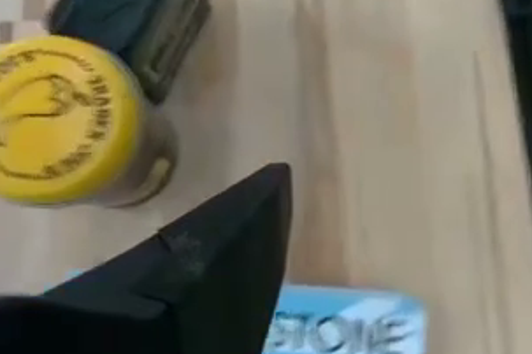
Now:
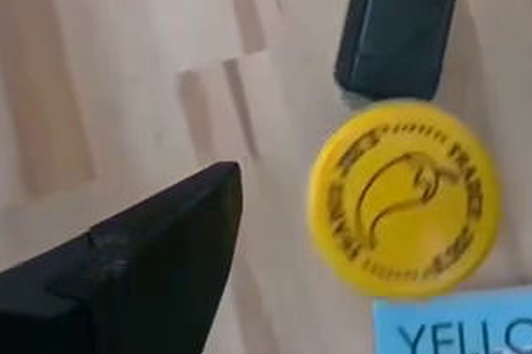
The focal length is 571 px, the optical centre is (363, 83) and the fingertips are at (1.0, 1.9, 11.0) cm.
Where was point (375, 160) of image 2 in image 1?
[24, 75]
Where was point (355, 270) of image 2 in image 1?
out of view
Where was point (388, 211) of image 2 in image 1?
[21, 120]
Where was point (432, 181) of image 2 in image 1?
[67, 102]
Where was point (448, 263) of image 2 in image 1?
[62, 173]
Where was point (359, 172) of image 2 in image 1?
[8, 82]
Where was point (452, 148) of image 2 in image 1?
[94, 78]
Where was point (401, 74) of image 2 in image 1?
[100, 28]
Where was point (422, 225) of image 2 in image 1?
[44, 136]
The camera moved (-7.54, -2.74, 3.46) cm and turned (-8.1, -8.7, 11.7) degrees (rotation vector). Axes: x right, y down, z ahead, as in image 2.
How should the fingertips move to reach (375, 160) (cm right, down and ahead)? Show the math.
Same point in image 1: (24, 75)
Lens distortion: small
Corrected for the turn = (24, 75) rotated by (8.1, 8.7, -11.7) degrees = (128, 54)
Shift in x = 128 - 375 = -247 px
Pixels from centre = 128 - 363 = -235 px
Depth = (focal length * move right - pixels from centre * move ahead) / shift = (571 * (-7.54) - (-235) * 3.46) / (-247) = (-4305.34 - (-813.1)) / (-247) = -3492.24 / (-247) = 14.1 cm
Right of the camera = (x - centre x) * depth / focal length = (375 - 363) * 14.1 / 571 = 0.3 cm
Down from the camera = (y - centre y) * depth / focal length = (160 - 83) * 14.1 / 571 = 1.9 cm
From the fingertips = (right, down, depth) - fingertips = (0.3, 1.9, 14.1) - (1.0, 1.9, 11.0) = (-0.7, 0.0, 3.1) cm
Between the fingers? no
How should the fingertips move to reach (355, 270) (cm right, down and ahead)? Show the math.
Same point in image 1: out of view, so can't triangulate
Depth by eye ~ 13.7 cm
Right of the camera = (x - centre x) * depth / focal length = (355 - 363) * 13.7 / 571 = -0.2 cm
Down from the camera = (y - centre y) * depth / focal length = (270 - 83) * 13.7 / 571 = 4.5 cm
From the fingertips = (right, down, depth) - fingertips = (-0.2, 4.5, 13.7) - (1.0, 1.9, 11.0) = (-1.2, 2.6, 2.7) cm
Between the fingers? no
